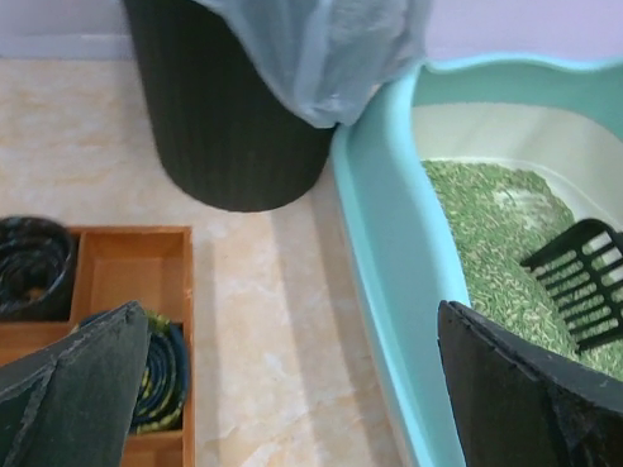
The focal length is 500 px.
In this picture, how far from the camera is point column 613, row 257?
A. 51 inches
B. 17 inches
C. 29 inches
B
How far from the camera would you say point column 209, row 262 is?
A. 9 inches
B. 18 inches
B
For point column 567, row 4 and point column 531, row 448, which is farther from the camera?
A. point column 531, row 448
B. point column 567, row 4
B
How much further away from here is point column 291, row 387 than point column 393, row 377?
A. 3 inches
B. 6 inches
A
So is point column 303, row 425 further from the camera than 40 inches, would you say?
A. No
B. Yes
A
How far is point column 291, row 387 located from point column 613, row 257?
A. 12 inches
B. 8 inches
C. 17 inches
A
